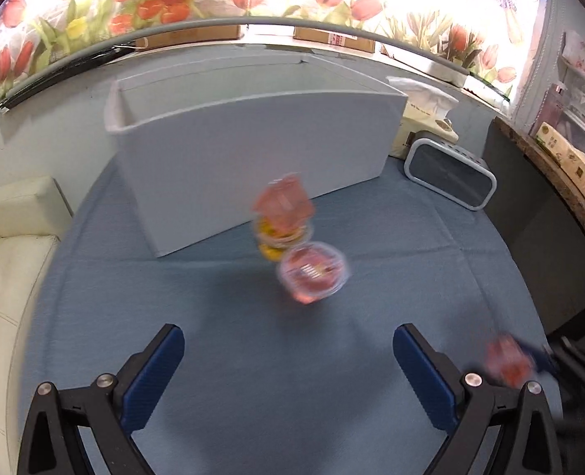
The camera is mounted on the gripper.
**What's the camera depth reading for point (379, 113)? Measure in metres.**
0.230 m.

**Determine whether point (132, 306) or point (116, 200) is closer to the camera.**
Point (132, 306).

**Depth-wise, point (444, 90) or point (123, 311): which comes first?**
Point (123, 311).

